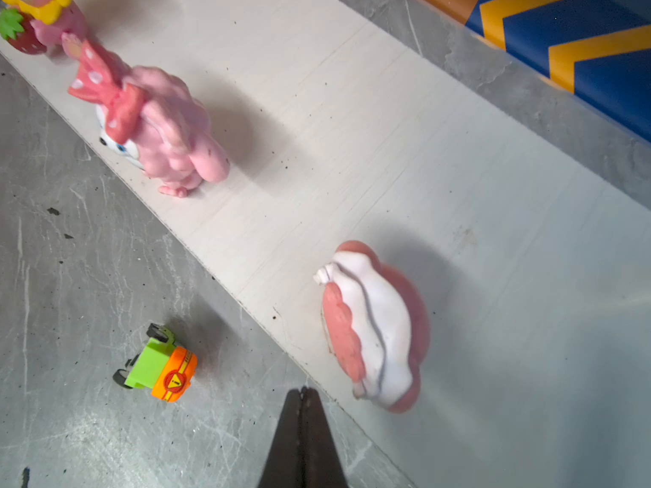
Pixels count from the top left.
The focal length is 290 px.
In the real scene, the spot at (191, 318) and the bonnet figurine at (376, 329) are separated by 6.2 in, point to point.
Of the bonnet figurine at (376, 329) and the spot at (585, 417), nearest the camera position is the bonnet figurine at (376, 329).
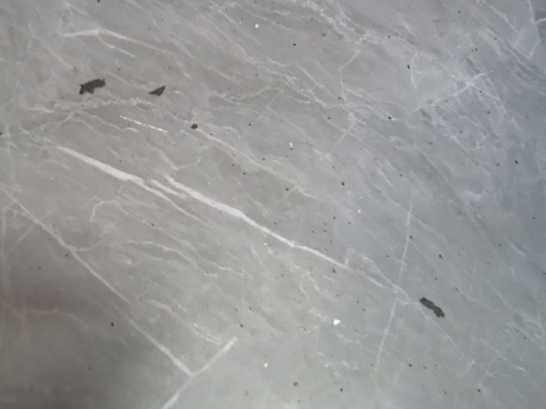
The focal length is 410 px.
In the real scene, the spot at (541, 158) and the grey counter at (150, 169) are separated by 8.9 in, point to point.
Of the grey counter at (150, 169) and the spot at (428, 68), nearest the camera position is the grey counter at (150, 169).
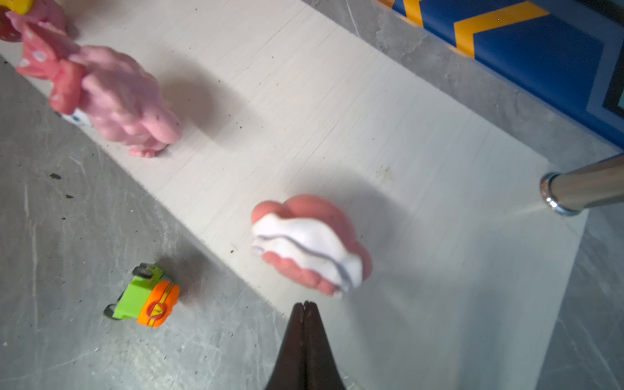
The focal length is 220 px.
In the real scene, the white-capped figurine at (310, 246) and the spot at (234, 302) are separated by 5.5 in, point to point.
Of the spot at (563, 197) and the white-capped figurine at (310, 246), nearest the camera position is the white-capped figurine at (310, 246).
